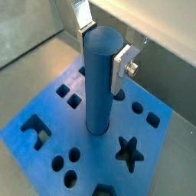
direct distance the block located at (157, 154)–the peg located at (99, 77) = 14.5 centimeters
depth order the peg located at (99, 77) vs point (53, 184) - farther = point (53, 184)
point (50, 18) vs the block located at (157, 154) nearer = the block located at (157, 154)
